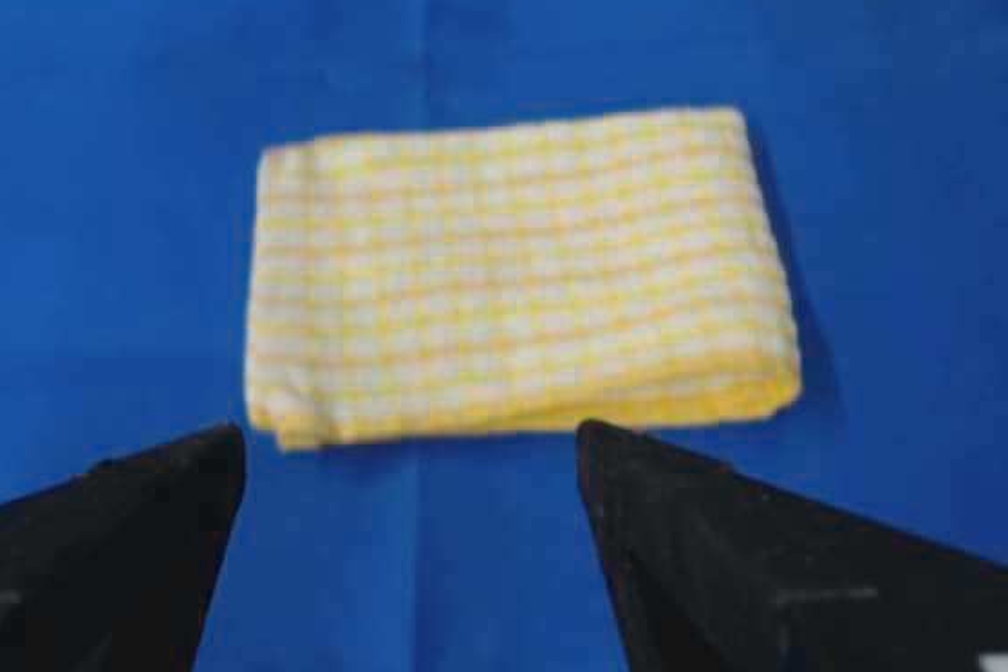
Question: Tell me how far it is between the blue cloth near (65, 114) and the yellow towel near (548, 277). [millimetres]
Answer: 243 mm

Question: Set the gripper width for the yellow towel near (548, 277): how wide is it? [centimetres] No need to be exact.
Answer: 18 cm

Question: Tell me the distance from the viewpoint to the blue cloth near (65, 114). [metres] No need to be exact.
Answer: 0.52 m

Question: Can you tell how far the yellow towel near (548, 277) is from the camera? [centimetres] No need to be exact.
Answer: 42 cm

